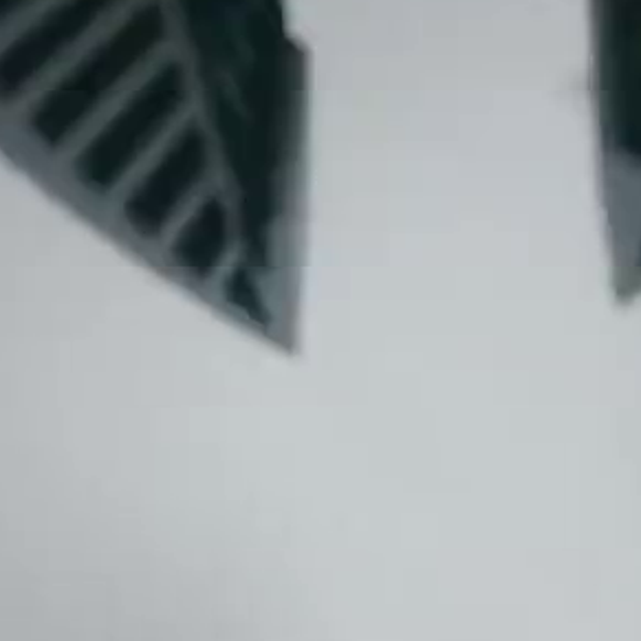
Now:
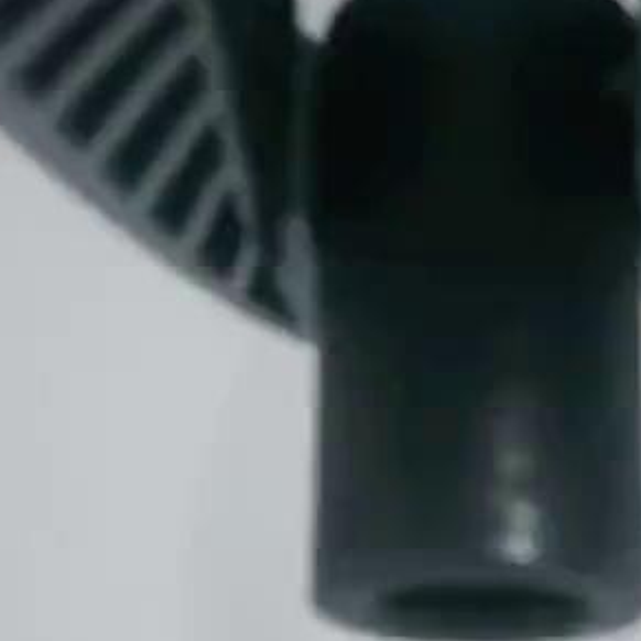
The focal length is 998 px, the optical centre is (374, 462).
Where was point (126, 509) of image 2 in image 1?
out of view
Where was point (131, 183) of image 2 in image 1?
on the gripper
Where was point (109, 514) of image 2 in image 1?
out of view
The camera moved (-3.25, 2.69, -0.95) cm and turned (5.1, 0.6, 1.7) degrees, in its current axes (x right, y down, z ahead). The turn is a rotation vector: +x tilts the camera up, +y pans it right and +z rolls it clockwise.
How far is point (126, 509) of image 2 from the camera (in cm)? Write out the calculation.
Match in image 1: out of view, so can't triangulate
Depth by eye ≈ 19.2 cm
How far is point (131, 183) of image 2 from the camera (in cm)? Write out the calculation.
Match in image 1: it moves with the camera, so can't triangulate
Depth by eye ≈ 8.0 cm
